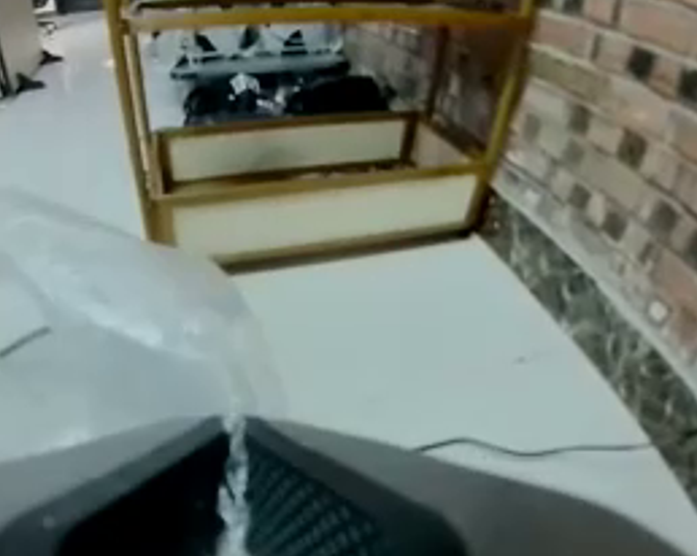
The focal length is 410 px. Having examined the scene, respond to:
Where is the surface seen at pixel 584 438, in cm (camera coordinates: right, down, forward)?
(35.0, 23.4, 58.1)

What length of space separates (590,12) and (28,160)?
55.47 inches

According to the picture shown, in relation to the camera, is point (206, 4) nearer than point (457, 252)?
Yes

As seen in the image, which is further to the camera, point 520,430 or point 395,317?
point 395,317

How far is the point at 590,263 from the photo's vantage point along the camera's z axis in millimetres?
675

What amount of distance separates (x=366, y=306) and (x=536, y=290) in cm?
33.2

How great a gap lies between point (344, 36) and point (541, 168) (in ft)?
3.13

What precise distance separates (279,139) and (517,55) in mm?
503

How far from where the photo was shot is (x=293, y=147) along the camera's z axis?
0.89m

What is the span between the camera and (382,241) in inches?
31.23

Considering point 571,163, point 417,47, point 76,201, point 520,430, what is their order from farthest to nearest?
point 417,47 > point 76,201 > point 571,163 > point 520,430

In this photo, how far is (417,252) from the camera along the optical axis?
33.27 inches

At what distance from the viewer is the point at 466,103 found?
881 mm

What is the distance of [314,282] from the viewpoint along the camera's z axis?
742 mm

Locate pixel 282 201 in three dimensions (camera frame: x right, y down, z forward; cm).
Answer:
(-10.4, -12.4, 64.6)

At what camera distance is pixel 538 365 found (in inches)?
26.54

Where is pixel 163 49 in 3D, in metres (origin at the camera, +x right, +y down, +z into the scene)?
(-0.574, -0.749, 1.106)

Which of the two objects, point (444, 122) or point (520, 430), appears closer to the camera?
point (520, 430)

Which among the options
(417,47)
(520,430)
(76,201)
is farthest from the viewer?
(417,47)

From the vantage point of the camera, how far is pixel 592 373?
672 millimetres

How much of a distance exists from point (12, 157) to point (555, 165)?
1.44 meters

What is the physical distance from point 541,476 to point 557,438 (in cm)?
6.9

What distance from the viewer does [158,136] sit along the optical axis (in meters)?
0.73
